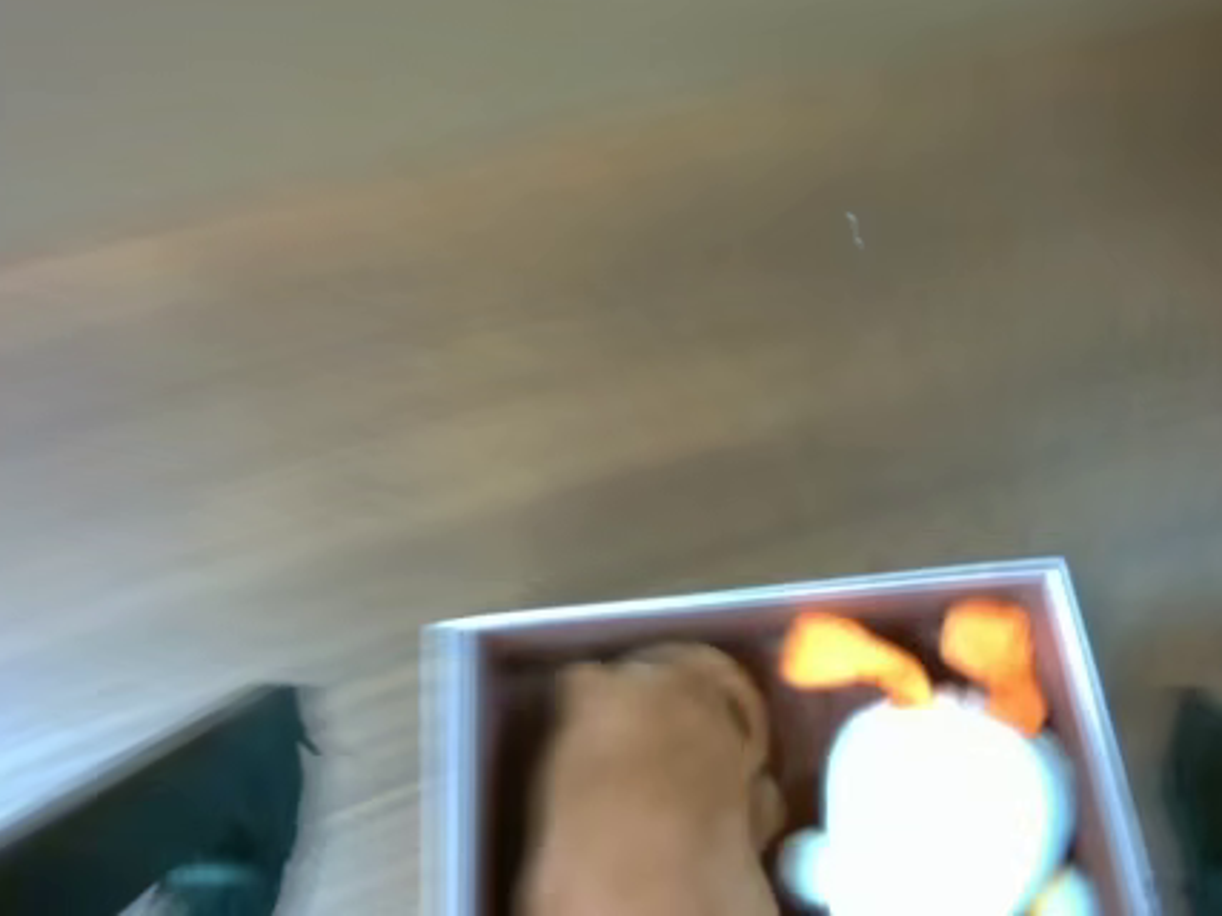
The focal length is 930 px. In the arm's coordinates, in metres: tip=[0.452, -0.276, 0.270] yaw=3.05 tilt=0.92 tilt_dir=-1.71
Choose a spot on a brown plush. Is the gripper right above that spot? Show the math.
Brown plush: at (659, 802)
Going straight down, the gripper lands at: (694, 819)
Error right in the picture ≈ -0.011 m
Error up in the picture ≈ 0.005 m
Picture right, in the arm's axes = (cos(yaw), sin(yaw)) = (cos(3.05), sin(3.05)) = (-0.996, 0.091)
Picture up, in the arm's axes = (-sin(yaw), cos(yaw)) = (-0.091, -0.996)
Move = error right · picture right + error up · picture up = -0.011 · (-0.996, 0.091) + 0.005 · (-0.091, -0.996) = (0.011, -0.006) m
New position = tip + move = (0.452, -0.276) + (0.011, -0.006) = (0.463, -0.282) m
Length of the move = √(0.011² + (-0.006)²) = 0.013 m
Lined up (within 0.02 m)? 0.013 < 0.02, so yes
